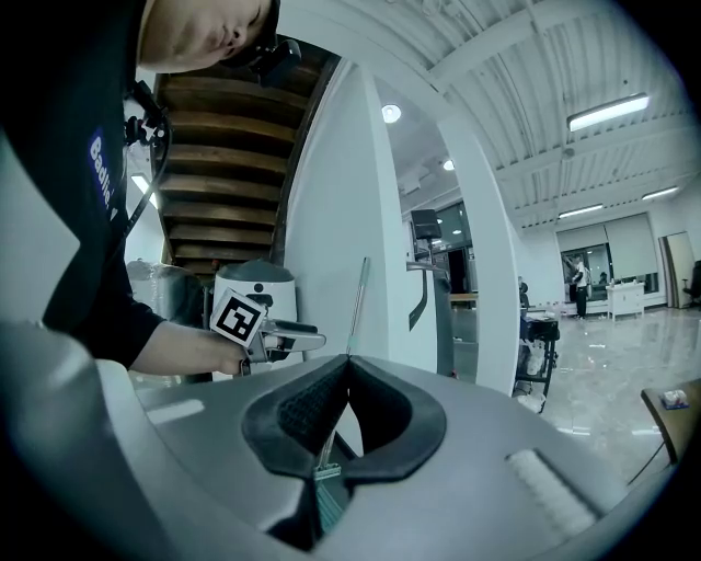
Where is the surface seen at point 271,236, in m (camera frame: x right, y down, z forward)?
(-0.927, -0.424, 1.787)

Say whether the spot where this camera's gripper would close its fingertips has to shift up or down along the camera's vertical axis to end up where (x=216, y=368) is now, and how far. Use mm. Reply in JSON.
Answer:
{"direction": "down", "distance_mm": 102}

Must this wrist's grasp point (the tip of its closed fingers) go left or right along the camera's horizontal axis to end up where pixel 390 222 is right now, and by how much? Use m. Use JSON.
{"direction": "right", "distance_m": 0.131}

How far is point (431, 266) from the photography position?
98.1 centimetres

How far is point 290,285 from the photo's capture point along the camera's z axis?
102.9 centimetres

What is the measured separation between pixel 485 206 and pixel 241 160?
1.835 m

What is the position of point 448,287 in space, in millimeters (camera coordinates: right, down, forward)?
(673, 103, 1047)

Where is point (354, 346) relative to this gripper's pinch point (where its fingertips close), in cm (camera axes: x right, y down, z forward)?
(1.7, 19.1, 41.2)

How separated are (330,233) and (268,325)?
614 mm

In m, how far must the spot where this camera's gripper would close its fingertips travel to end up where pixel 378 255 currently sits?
0.411

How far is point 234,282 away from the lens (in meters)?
0.819

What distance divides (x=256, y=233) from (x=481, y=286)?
6.956 ft

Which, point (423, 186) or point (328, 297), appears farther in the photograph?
point (423, 186)

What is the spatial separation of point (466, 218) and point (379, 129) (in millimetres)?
6877

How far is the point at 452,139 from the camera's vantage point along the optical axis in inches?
39.43

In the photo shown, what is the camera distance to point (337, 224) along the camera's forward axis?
0.732 metres

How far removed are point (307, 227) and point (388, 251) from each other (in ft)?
2.806

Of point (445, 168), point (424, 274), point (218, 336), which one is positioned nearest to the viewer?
point (218, 336)

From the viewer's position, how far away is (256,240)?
1.699m

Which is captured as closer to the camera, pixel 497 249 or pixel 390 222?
pixel 390 222

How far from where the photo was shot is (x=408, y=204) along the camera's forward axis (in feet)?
22.182

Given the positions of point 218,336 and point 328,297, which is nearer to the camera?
point 218,336

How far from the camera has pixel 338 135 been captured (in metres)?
0.795

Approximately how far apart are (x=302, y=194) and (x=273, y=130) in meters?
0.589

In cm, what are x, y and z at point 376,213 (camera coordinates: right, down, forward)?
(8.0, -19.1, 51.1)

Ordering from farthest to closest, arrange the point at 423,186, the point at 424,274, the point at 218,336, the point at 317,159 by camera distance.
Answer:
the point at 423,186, the point at 317,159, the point at 424,274, the point at 218,336

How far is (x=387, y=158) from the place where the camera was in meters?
0.552
